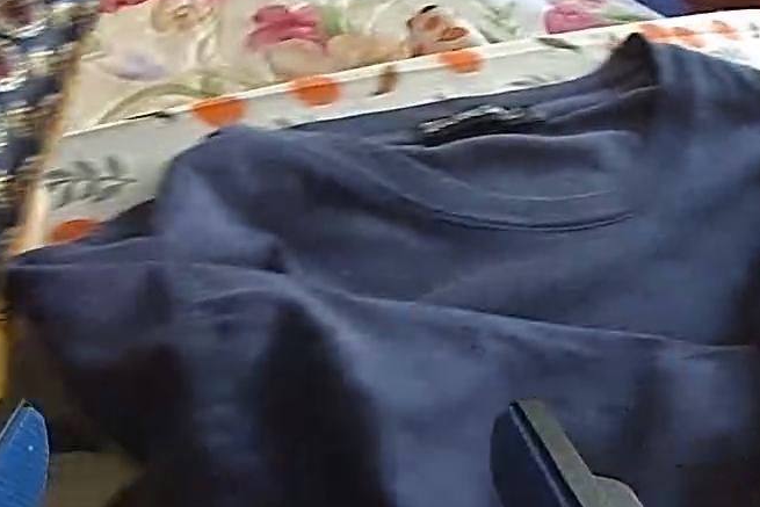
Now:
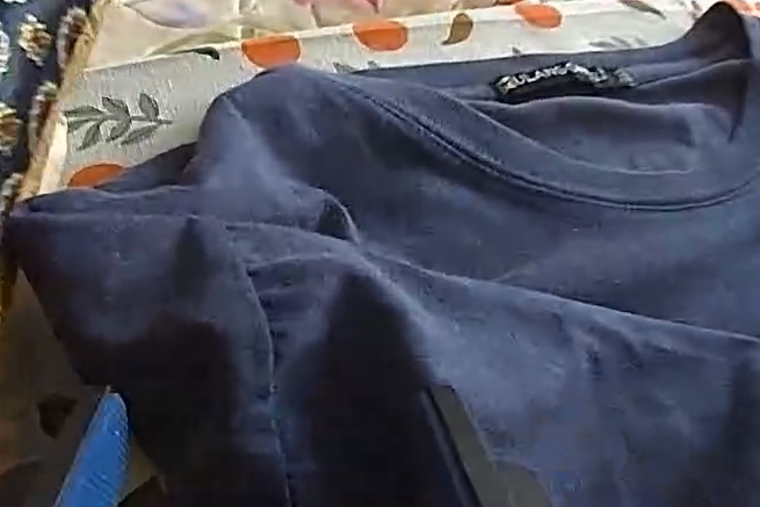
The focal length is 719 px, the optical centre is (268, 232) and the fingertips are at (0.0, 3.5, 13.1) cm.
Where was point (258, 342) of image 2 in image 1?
[212, 359]
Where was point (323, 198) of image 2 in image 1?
[265, 240]
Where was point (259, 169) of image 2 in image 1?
[211, 219]
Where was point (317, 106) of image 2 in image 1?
[259, 162]
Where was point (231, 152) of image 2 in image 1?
[187, 206]
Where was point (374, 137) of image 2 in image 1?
[309, 185]
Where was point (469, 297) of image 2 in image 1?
[392, 317]
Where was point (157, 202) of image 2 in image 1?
[125, 252]
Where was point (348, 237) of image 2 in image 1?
[287, 271]
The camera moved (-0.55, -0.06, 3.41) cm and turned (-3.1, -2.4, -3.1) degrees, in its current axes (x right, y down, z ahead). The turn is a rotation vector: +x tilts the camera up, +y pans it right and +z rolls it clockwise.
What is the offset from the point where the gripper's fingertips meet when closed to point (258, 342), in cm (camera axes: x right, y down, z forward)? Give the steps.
In image 1: (212, 359)
Lens distortion: small
Without the rotation = (212, 359) rotated by (3.1, 2.4, 3.1) degrees = (237, 317)
Parallax in y = 317 - 342 = -25 px
Pixels from centre = 317 - 232 = 85 px
Depth = (focal length * move down - pixels from centre * move ahead) / parallax = (719 * (-0.06) - 85 * 3.41) / (-25) = (-43.14 - 289.85) / (-25) = -332.99 / (-25) = 13.3 cm
Right of the camera = (x - centre x) * depth / focal length = (258 - 268) * 13.3 / 719 = -0.2 cm
Down from the camera = (y - centre y) * depth / focal length = (342 - 232) * 13.3 / 719 = 2.0 cm
From the fingertips = (right, down, depth) - fingertips = (-0.2, 2.0, 13.3) - (0.0, 3.5, 13.1) = (-0.2, -1.5, 0.2) cm
Between the fingers? maybe
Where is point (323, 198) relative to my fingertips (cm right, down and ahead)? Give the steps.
In image 1: (265, 240)
Lens distortion: small
Without the rotation = (265, 240) rotated by (3.1, 2.4, 3.1) degrees = (296, 202)
Parallax in x = 296 - 323 = -27 px
Pixels from centre = 296 - 268 = 28 px
Depth = (focal length * move right - pixels from centre * move ahead) / parallax = (719 * (-0.55) - 28 * 3.41) / (-27) = (-395.45 - 95.48) / (-27) = -490.93 / (-27) = 18.2 cm
Right of the camera = (x - centre x) * depth / focal length = (323 - 268) * 18.2 / 719 = 1.4 cm
Down from the camera = (y - centre y) * depth / focal length = (198 - 232) * 18.2 / 719 = -0.9 cm
From the fingertips = (right, down, depth) - fingertips = (1.4, -0.9, 18.2) - (0.0, 3.5, 13.1) = (1.4, -4.4, 5.1) cm
Between the fingers? no
